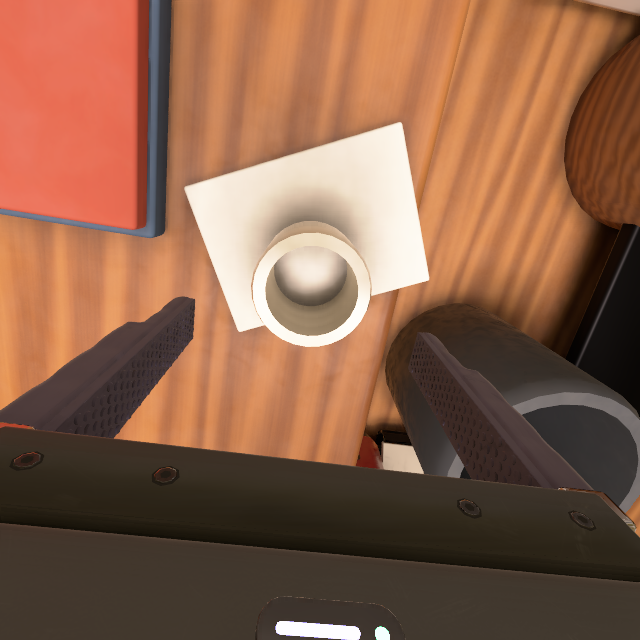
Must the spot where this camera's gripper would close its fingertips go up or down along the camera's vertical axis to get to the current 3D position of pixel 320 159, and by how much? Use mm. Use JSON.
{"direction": "up", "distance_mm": 163}

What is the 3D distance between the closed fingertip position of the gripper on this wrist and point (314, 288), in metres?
0.179

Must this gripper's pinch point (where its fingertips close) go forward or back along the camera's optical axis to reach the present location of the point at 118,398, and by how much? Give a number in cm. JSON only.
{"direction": "back", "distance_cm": 8.9}

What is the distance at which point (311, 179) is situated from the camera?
1.166ft

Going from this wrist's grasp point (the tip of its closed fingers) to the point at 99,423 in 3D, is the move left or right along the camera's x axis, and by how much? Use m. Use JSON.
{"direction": "left", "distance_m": 0.058}

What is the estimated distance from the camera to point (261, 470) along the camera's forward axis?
7.2 cm

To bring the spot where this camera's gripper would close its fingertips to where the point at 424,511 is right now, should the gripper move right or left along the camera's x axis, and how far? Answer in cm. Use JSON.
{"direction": "right", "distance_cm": 2.8}

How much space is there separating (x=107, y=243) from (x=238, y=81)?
0.209 meters

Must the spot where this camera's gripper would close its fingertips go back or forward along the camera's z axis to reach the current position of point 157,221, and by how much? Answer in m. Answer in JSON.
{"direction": "forward", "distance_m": 0.142}

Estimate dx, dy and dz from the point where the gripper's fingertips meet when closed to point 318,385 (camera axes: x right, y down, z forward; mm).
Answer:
(6, 72, 237)

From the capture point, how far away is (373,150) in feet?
1.144

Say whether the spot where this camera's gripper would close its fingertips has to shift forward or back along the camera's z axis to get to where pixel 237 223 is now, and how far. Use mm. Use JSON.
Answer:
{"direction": "forward", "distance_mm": 159}

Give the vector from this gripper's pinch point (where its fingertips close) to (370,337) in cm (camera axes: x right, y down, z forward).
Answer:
(6.7, 1.2, 21.8)

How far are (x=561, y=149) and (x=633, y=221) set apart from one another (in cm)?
22.2

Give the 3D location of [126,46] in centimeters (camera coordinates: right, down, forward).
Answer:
(-14.6, -20.6, 27.3)

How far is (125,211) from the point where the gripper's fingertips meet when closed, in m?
0.216

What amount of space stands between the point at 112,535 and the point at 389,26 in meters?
0.413

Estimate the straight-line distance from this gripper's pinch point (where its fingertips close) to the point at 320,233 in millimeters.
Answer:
104

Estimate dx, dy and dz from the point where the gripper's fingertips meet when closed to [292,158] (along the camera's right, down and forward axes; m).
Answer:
(-0.019, -0.164, 0.140)

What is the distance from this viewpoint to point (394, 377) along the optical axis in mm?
839
